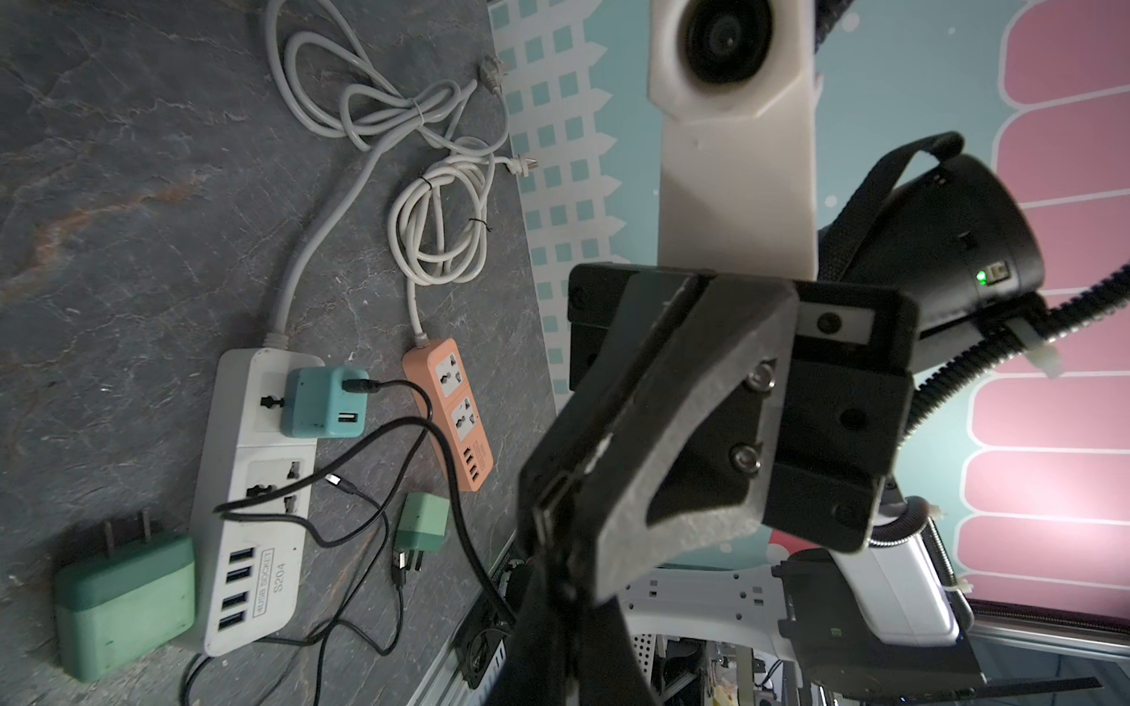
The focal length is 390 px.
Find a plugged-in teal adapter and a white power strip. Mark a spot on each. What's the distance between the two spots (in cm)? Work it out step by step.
Plugged-in teal adapter: pixel (323, 413), depth ≈ 23.0 cm
White power strip: pixel (249, 555), depth ≈ 22.6 cm
Difference across the image ≈ 8.6 cm
Depth difference = 23.0 − 22.6 = 0.4 cm
Straight-line distance = √(difference across the image² + depth difference²) = √(8.6² + 0.4²) = 8.6 cm
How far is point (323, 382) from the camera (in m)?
0.235
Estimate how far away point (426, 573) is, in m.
0.394
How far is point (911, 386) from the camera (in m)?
0.104
